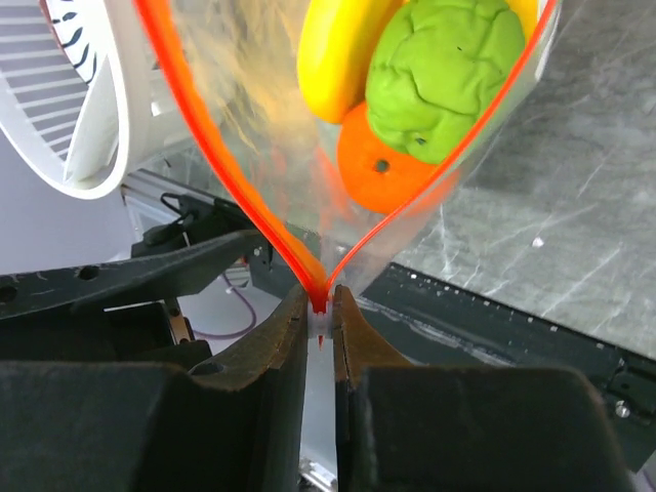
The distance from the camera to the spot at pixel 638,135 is 0.27 m.
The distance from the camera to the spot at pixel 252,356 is 0.08 m.
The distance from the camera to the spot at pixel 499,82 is 0.17 m.
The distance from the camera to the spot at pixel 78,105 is 0.61 m.
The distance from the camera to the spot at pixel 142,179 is 0.71 m.
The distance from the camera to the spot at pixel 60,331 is 0.19 m.
